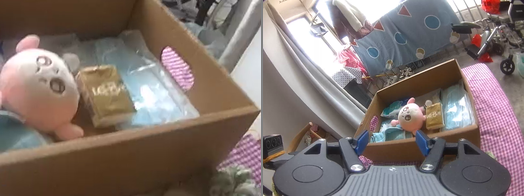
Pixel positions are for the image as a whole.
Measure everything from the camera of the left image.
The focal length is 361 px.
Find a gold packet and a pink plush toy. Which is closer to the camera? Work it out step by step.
Gold packet: at (104, 96), depth ≈ 41.4 cm
Pink plush toy: at (40, 86), depth ≈ 35.4 cm
Compare the depths: 35.4 < 41.4
Closer to the camera: pink plush toy
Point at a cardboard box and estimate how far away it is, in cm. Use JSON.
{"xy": [76, 177], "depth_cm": 28.6}
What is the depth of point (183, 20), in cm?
141.6
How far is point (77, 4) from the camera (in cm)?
48.6
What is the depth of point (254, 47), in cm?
118.5
